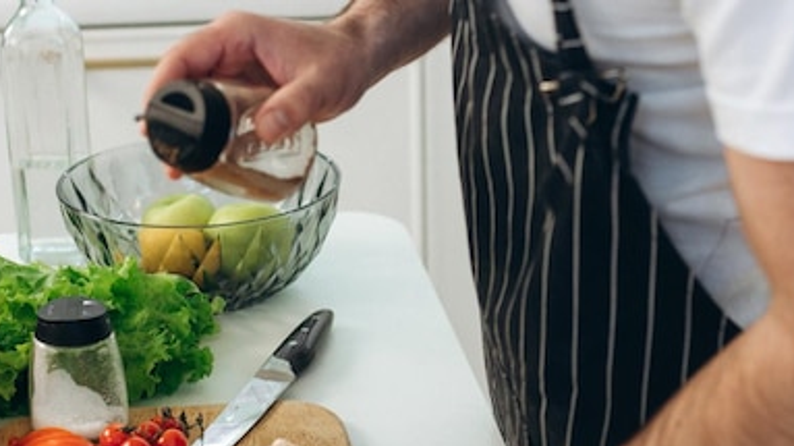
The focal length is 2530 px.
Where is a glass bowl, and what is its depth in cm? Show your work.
Pixel: (195, 223)
Edges: (61, 202), (324, 241)
Span in pixels = sqrt((324 - 61)**2 + (241 - 202)**2) = 266 px
Real span ~ 21.5 cm
Depth = focal length * real span / span in pixels = 2530 * 21.5 / 266 = 204.5 cm
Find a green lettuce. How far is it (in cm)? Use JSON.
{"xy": [133, 314], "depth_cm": 192.1}
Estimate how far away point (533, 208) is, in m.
1.670
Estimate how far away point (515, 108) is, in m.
1.664
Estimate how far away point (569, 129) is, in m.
1.595
